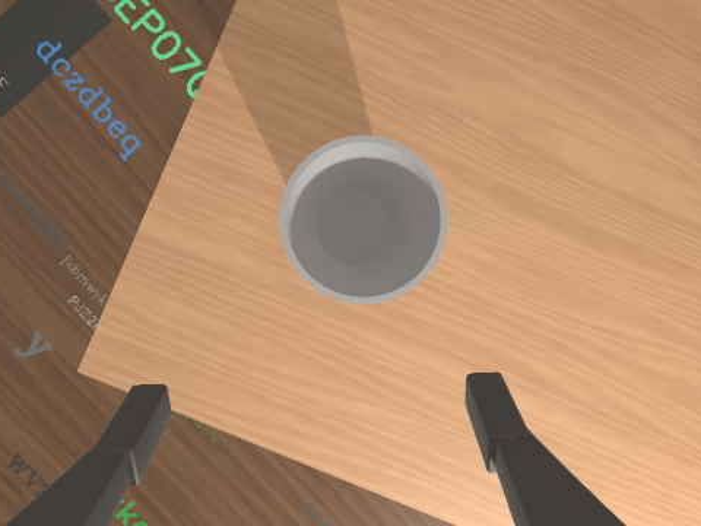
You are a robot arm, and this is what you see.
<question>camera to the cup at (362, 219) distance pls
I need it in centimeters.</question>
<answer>about 31.6 centimeters</answer>
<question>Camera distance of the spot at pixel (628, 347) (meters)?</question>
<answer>about 0.329 meters</answer>
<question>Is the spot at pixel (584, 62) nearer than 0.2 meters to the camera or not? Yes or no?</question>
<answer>no</answer>
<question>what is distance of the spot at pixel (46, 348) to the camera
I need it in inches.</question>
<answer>about 12.5 inches</answer>
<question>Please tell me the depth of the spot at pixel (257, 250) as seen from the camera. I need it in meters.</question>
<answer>about 0.319 meters</answer>
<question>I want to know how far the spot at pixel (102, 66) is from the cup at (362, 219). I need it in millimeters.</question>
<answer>about 173 millimeters</answer>
